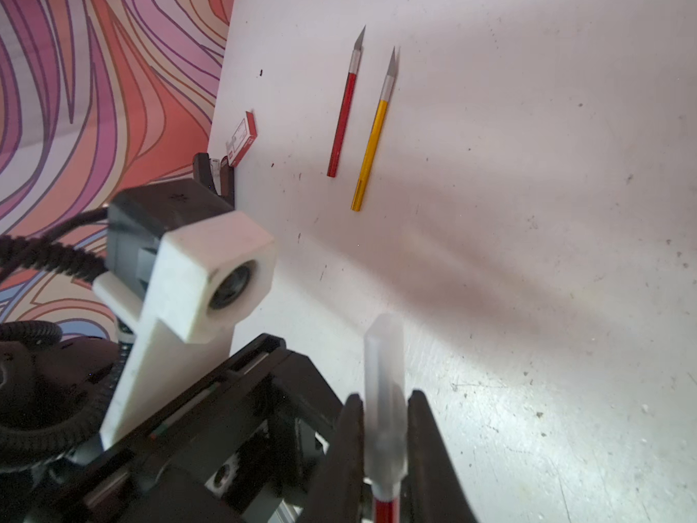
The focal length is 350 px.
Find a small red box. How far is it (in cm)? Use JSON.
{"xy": [243, 138], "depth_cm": 47.6}
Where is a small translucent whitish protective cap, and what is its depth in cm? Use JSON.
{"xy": [377, 457], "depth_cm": 7.0}
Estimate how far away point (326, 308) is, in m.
0.337
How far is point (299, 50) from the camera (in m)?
0.416
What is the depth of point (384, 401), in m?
0.080
